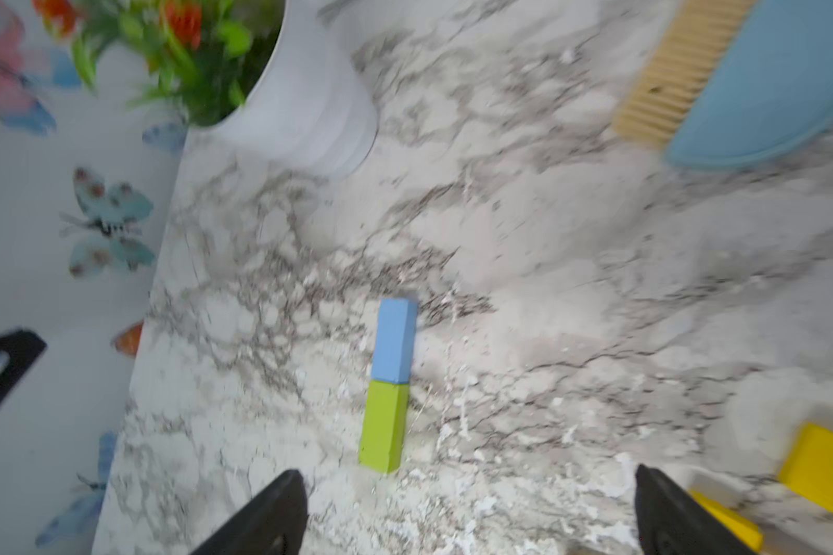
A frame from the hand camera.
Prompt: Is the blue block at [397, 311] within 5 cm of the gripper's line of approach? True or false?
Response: false

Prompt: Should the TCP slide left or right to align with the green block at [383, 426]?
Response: left

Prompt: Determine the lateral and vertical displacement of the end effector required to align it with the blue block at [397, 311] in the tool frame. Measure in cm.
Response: left: 5 cm / down: 5 cm

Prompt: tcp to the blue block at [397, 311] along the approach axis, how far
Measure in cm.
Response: 18 cm

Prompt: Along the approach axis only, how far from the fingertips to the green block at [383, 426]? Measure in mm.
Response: 131 mm

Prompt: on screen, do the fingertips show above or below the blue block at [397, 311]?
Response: below

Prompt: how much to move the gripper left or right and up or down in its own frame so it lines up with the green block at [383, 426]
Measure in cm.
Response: left: 6 cm / down: 11 cm

